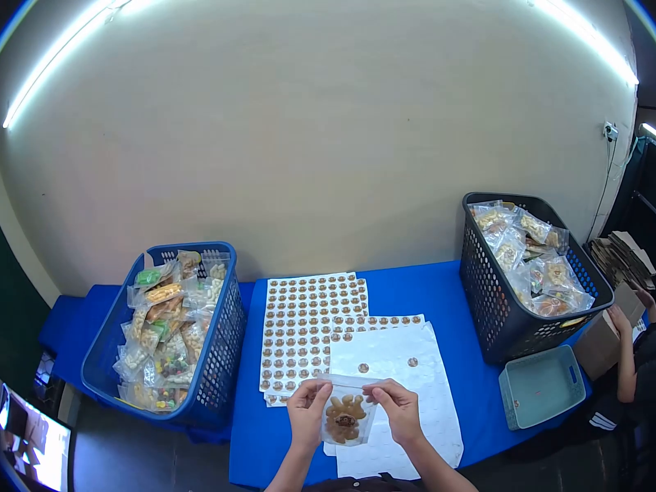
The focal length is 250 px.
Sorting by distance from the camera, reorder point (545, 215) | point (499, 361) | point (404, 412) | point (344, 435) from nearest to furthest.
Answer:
point (404, 412)
point (344, 435)
point (499, 361)
point (545, 215)

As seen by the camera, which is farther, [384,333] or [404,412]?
[384,333]

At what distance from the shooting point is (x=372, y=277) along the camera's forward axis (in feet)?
3.29

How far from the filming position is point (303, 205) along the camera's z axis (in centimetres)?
83.6

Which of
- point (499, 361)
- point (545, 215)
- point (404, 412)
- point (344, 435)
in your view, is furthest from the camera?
point (545, 215)

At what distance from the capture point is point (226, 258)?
0.75 metres

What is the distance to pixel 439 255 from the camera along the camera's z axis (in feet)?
3.21

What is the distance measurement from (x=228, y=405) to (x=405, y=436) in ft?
1.76

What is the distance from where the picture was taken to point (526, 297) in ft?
1.65

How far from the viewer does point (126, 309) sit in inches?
23.59

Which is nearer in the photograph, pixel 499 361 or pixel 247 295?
pixel 499 361

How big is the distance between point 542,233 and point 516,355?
42.9 cm

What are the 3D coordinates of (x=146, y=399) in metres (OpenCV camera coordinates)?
(-0.485, 0.403, 0.440)

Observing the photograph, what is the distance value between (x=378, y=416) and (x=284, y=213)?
2.307 feet

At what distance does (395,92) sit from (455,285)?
75.7 centimetres

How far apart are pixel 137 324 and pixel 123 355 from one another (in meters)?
0.12

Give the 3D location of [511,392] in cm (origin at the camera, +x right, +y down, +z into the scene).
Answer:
(53.5, 42.8, 49.2)

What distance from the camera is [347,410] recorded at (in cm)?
33.0

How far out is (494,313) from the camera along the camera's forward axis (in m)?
0.57

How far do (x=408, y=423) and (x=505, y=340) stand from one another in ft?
1.53

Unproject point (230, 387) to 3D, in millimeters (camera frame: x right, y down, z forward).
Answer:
(-284, 409, 606)

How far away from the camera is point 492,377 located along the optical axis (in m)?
0.60

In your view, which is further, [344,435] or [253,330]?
[253,330]
